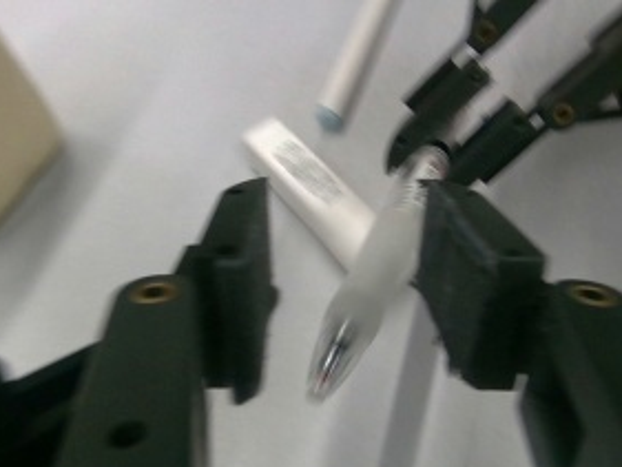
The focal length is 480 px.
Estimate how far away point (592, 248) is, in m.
0.197
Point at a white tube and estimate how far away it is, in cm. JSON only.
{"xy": [311, 189], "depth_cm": 18.9}
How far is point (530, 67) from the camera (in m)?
0.243
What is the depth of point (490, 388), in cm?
9.0
